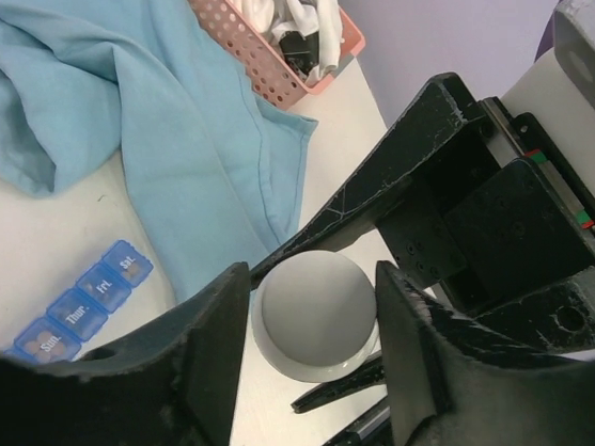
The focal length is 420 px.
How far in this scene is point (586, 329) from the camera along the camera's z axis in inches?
4.48

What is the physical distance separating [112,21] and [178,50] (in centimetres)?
7.7

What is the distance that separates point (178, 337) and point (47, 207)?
339 millimetres

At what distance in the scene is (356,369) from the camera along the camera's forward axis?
0.524 ft

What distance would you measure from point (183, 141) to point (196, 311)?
0.327 m

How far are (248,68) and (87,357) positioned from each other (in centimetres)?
49.3

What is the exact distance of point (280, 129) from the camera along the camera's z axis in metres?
0.550

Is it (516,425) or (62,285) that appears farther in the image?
(62,285)

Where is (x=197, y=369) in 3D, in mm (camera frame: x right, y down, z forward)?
(-19, 28, 81)

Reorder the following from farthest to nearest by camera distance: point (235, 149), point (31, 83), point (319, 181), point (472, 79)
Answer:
point (472, 79) > point (319, 181) > point (235, 149) > point (31, 83)

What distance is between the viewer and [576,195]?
0.129m

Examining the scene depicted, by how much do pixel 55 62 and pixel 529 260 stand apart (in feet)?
1.300

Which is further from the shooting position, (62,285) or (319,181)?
(319,181)

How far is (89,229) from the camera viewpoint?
1.236 feet

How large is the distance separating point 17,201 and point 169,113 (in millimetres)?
145

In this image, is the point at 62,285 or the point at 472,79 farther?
the point at 472,79

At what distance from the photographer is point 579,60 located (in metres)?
0.100

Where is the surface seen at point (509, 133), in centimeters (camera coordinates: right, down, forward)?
(7.2, -3.0, 13.8)

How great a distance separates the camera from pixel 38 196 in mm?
361

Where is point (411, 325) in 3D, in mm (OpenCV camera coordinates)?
(25, 22, 89)

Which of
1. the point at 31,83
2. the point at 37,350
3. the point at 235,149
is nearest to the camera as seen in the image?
the point at 37,350

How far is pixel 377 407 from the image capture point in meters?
0.503

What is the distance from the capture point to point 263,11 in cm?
50.8
